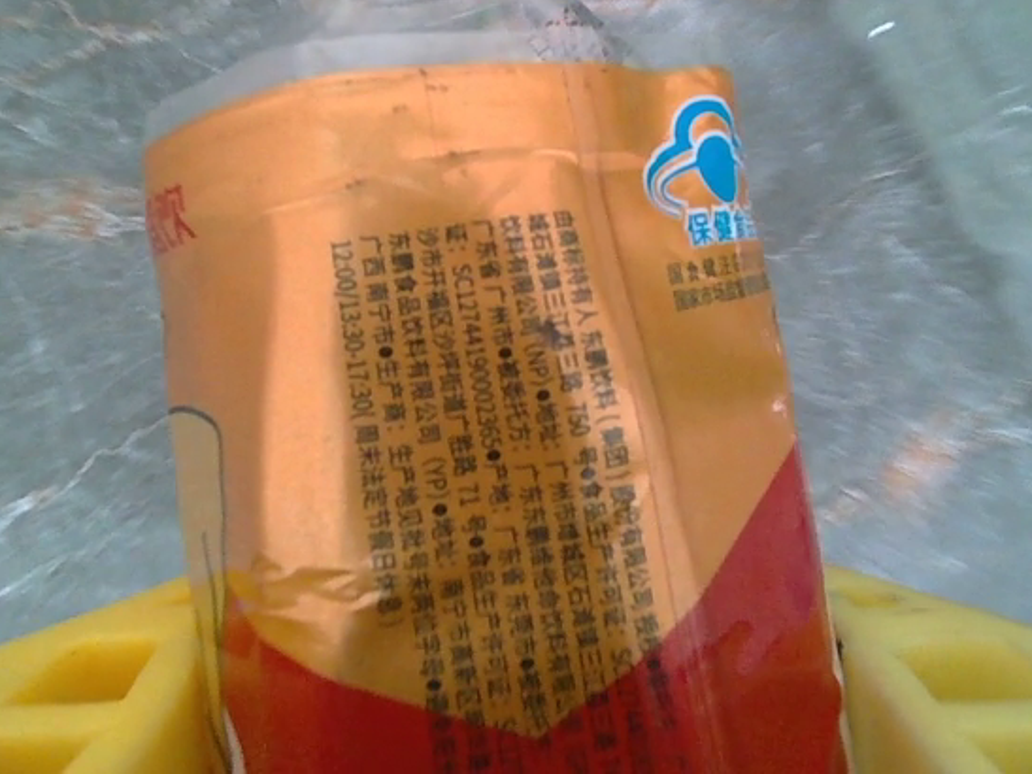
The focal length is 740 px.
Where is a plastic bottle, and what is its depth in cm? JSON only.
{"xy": [497, 499], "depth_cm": 5.7}
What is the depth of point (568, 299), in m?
0.061
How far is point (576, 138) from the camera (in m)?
0.063
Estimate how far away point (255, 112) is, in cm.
6.1
